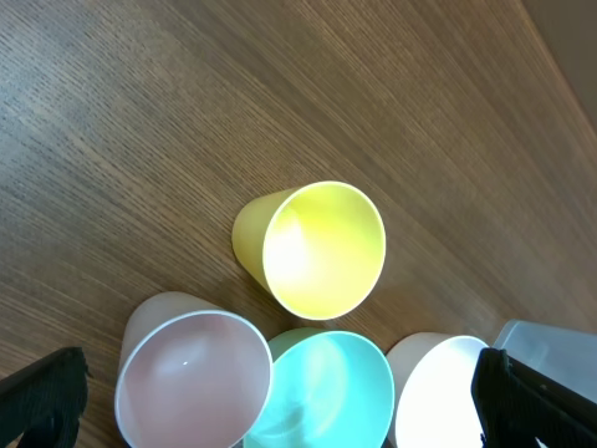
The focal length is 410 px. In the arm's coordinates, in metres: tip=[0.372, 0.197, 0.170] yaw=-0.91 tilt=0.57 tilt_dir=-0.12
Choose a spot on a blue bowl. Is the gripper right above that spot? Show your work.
Blue bowl: at (328, 408)
Where the gripper would land: (162, 259)
Offset right in the image ≈ 0.130 m
Offset up in the image ≈ -0.129 m
Image right, in the arm's axes = (cos(yaw), sin(yaw)) = (cos(-0.91), sin(-0.91)) = (0.614, -0.790)
Image up, in the arm's axes = (-sin(yaw), cos(yaw)) = (0.790, 0.614)
Move = offset right * image right + offset up * image up = 0.130 * (0.614, -0.790) + (-0.129) * (0.790, 0.614) = (-0.022, -0.182) m
New position = tip + move = (0.372, 0.197) + (-0.022, -0.182) = (0.350, 0.015) m
Distance to move = sqrt((-0.022)^2 + (-0.182)^2) = 0.183 m
Lined up (within 0.02 m)? 0.183 >= 0.02, so no
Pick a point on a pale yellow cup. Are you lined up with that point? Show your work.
Pale yellow cup: at (307, 234)
Where the gripper would land: (162, 259)
Offset right in the image ≈ 0.099 m
Offset up in the image ≈ 0.015 m
Image right, in the arm's axes = (cos(yaw), sin(yaw)) = (cos(-0.91), sin(-0.91)) = (0.614, -0.790)
Image up, in the arm's axes = (-sin(yaw), cos(yaw)) = (0.790, 0.614)
Move = offset right * image right + offset up * image up = 0.099 * (0.614, -0.790) + 0.015 * (0.790, 0.614) = (0.073, -0.069) m
New position = tip + move = (0.372, 0.197) + (0.073, -0.069) = (0.445, 0.128) m
Distance to move = sqrt(0.073^2 + (-0.069)^2) = 0.100 m
Lined up (within 0.02 m)? 0.100 >= 0.02, so no
